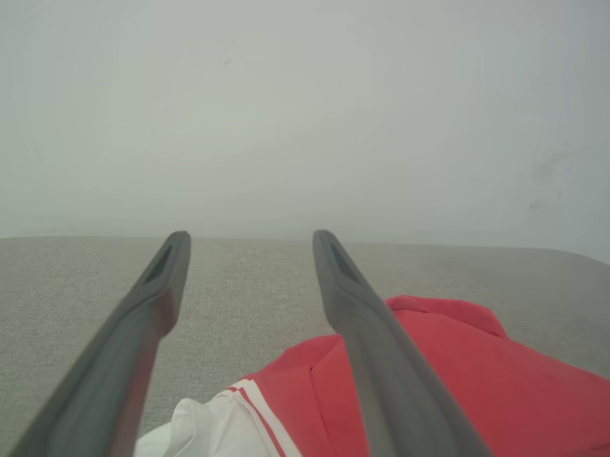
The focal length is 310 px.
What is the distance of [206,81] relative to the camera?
530 mm

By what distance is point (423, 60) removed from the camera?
1.966 ft

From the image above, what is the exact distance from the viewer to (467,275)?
1.539 ft

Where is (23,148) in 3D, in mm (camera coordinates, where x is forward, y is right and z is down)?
(508, -538, -154)

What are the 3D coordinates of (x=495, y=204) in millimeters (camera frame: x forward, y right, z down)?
(785, 447, -59)

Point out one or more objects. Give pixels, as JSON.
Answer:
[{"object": "garment", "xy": [462, 367]}]

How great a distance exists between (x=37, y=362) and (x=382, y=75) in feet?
2.16

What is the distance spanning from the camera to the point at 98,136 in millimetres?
530

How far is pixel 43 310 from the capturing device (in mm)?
279

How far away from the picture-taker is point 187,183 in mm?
607

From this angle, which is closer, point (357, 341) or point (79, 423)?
point (79, 423)

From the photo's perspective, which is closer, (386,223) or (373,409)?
(373,409)

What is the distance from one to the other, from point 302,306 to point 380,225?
1.470 ft

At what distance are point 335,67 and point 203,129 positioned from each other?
10.68 inches

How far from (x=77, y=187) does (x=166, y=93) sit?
0.881 feet

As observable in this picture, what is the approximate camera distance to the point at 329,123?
0.61 meters

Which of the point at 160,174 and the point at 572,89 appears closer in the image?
the point at 160,174

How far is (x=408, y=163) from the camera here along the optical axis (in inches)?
27.15
